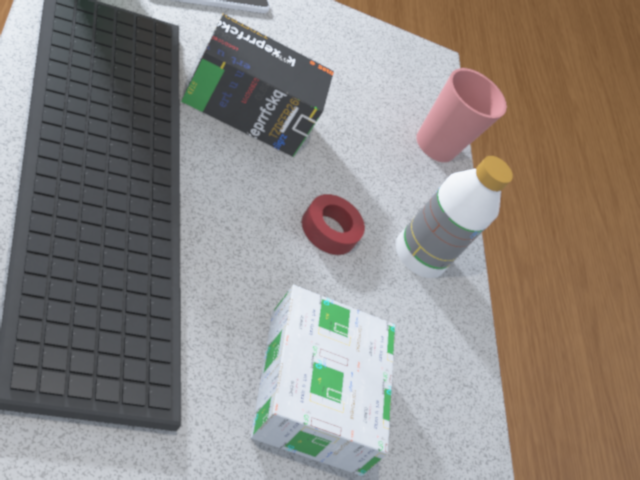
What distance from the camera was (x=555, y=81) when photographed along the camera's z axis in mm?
2623

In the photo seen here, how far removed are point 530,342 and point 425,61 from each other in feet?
3.189

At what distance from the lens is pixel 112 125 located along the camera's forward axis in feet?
2.632

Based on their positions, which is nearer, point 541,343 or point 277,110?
point 277,110

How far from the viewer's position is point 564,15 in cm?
289.1

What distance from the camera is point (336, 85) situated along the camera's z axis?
3.308ft

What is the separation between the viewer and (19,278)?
67.7 cm

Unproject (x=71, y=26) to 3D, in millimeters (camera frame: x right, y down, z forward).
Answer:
(-226, -194, 851)

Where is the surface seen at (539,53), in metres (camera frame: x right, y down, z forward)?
(0.627, -0.533, 2.677)

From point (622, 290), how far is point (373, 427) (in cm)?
162.3

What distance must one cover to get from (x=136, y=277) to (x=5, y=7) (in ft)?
4.228

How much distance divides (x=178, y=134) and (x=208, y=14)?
20.3 centimetres

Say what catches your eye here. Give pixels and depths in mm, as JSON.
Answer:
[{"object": "keyboard", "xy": [98, 224], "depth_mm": 734}, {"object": "cup", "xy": [458, 118], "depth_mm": 956}]

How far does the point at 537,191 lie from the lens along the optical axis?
2.266 meters

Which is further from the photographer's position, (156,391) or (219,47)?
(219,47)

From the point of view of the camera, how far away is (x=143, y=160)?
79.5 centimetres

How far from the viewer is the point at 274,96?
2.819 ft

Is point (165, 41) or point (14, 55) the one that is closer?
point (14, 55)
